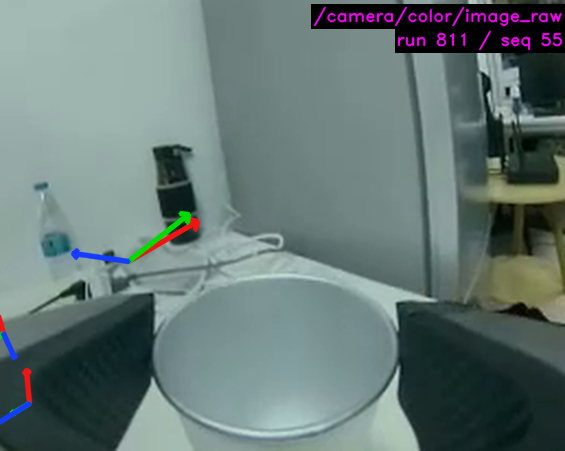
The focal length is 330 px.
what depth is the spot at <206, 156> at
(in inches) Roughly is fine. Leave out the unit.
36

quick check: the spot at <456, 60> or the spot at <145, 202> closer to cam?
spot at <456, 60>

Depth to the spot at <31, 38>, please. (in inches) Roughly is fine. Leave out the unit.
22

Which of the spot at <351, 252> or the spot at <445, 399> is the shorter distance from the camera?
spot at <445, 399>

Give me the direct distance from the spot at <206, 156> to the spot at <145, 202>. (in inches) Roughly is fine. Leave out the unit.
8

